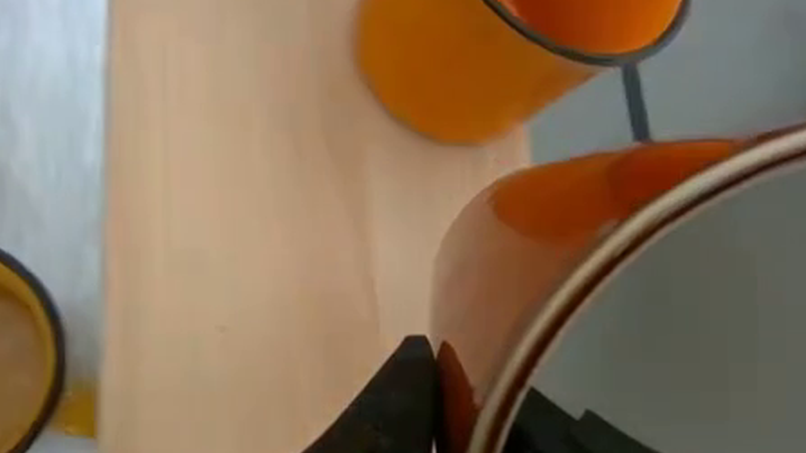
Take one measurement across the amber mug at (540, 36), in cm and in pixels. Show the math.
Physical size: about 12.1 cm
Endpoints: (357, 36), (671, 36)
Size in pixels = 671 - 357 = 314 px
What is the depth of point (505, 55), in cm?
19.6
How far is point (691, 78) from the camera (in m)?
1.827
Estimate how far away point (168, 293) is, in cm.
21.7
